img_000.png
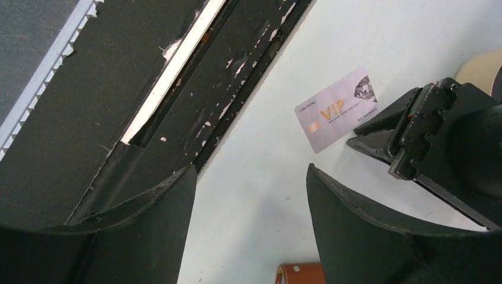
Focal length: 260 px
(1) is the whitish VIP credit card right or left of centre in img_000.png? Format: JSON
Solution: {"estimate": "right"}
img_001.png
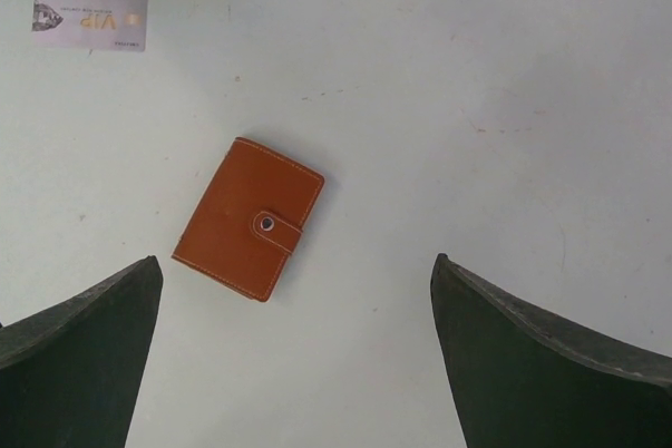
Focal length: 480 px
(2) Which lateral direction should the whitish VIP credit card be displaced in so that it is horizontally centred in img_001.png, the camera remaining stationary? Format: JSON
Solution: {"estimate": "right"}
